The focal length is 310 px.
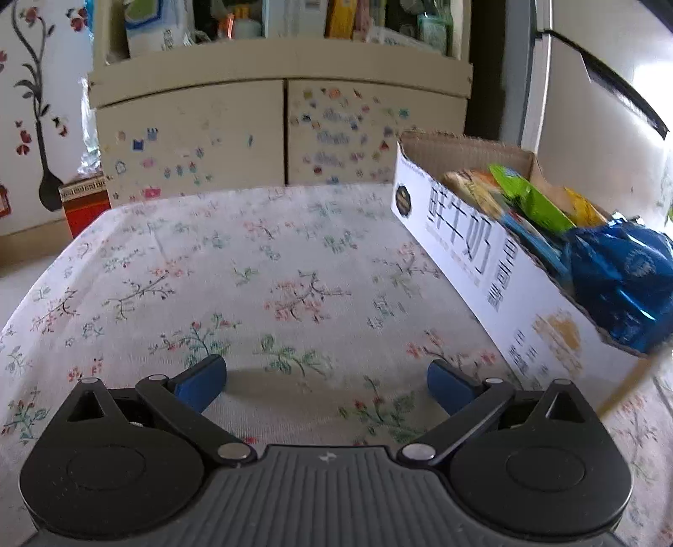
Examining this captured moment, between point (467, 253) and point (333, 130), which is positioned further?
point (333, 130)

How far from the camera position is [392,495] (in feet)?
0.145

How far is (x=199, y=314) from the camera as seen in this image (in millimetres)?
182

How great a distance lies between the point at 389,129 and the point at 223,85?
0.228 metres

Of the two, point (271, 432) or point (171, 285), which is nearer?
point (271, 432)

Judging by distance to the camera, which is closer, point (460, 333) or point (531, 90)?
point (460, 333)

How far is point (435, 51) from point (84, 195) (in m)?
0.690

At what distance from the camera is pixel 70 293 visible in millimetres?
192

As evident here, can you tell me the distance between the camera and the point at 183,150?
347 mm

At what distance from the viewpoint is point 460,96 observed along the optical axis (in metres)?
0.369

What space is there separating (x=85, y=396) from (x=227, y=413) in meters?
0.072

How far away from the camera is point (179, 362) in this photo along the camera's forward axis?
0.150 metres

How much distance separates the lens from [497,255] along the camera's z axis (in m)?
0.153

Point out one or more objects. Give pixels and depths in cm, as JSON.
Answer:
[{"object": "tablecloth", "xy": [269, 269], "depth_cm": 22.6}]

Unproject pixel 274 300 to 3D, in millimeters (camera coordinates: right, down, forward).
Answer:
(-33, 8, 197)

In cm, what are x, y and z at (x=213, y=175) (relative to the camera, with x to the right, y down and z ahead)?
(-15.0, -14.7, 37.6)

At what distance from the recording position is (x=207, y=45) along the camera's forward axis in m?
0.273

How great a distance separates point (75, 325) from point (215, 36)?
1.276ft
